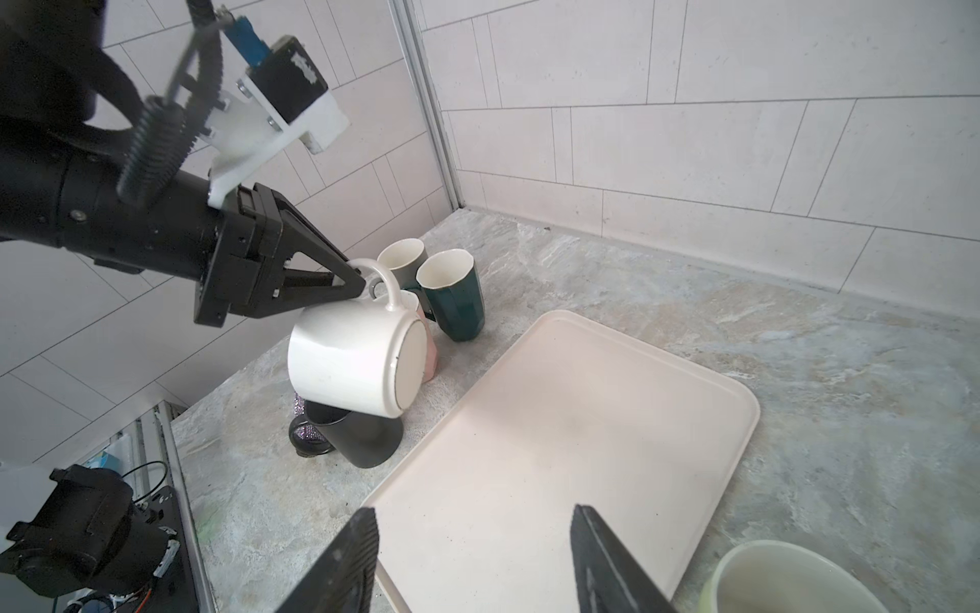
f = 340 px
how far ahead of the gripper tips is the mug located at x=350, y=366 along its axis Still 14.6 cm.
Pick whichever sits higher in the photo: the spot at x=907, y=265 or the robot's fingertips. The spot at x=907, y=265 is higher in the photo.
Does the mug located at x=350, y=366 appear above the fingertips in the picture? Yes.
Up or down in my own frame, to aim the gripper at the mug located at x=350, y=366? Go down.
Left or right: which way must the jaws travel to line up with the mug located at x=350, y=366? Left.
